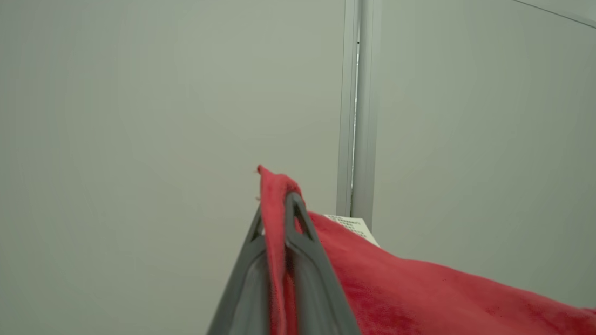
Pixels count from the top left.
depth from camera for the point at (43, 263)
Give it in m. About 0.356 m from the camera.
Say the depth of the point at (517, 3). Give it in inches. 25.7 in.
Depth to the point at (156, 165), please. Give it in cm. It's roughly 41.8 cm from the lens.
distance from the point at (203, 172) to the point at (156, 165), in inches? Estimated: 2.9 in.
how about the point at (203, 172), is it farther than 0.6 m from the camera No.
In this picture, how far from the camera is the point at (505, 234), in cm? I'd estimate 62.1 cm.
